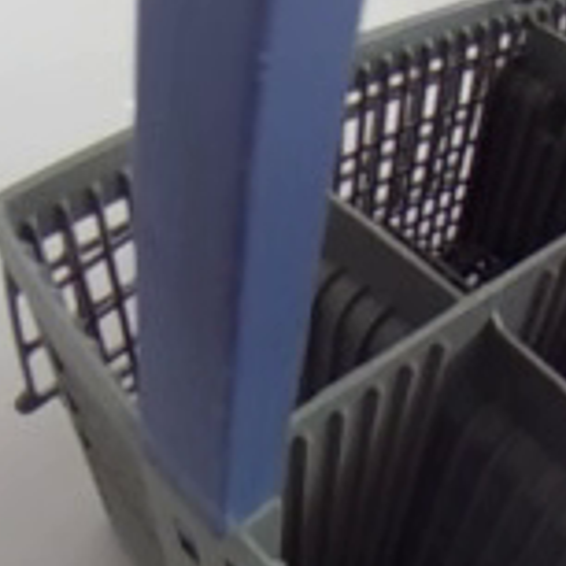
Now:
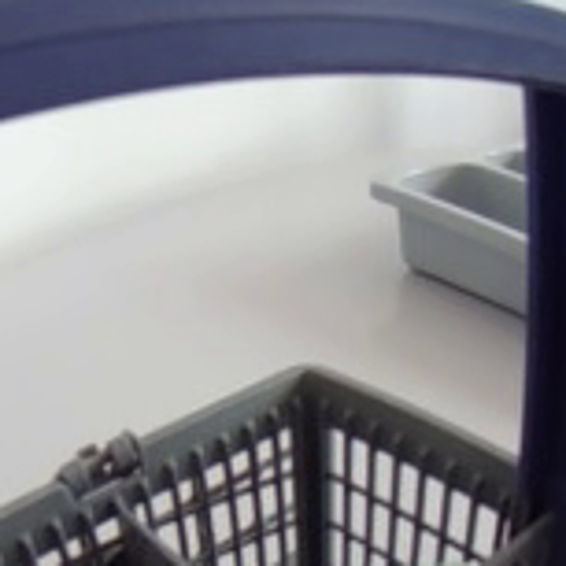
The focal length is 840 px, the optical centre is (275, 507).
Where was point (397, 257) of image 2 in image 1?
out of view
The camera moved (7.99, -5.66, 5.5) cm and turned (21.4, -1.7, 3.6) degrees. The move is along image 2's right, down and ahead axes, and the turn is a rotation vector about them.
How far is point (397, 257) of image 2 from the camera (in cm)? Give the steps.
In image 1: out of view, so can't triangulate
Depth by eye ≈ 53.6 cm
